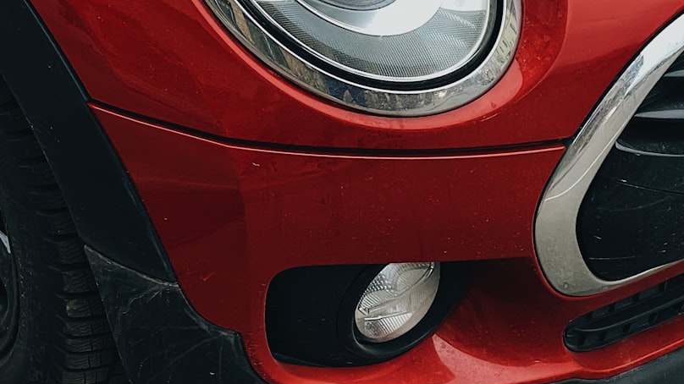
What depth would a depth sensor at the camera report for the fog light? around 1.22 metres
